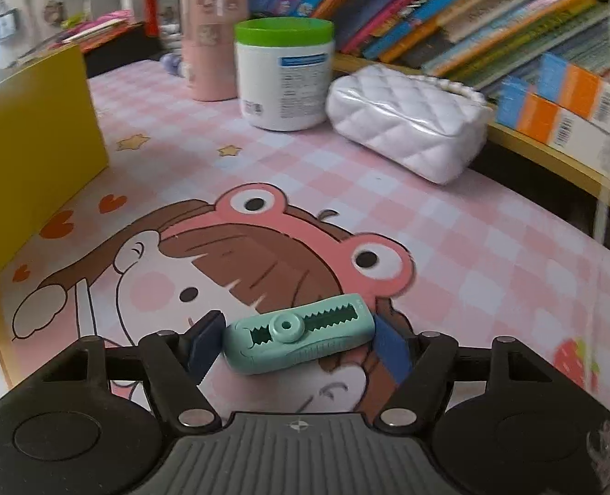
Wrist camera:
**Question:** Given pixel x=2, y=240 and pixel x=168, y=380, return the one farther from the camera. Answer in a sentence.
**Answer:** My answer is pixel x=2, y=240.

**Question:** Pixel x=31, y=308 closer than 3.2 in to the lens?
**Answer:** no

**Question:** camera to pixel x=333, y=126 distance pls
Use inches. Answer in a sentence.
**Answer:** It's about 12.4 in away.

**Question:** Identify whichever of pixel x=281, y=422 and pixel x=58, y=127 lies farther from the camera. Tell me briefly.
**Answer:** pixel x=58, y=127

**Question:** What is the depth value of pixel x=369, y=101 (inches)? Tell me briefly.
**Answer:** Maybe 9.6 in.

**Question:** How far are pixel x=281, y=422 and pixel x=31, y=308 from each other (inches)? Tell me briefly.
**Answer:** About 7.7 in, straight-line.

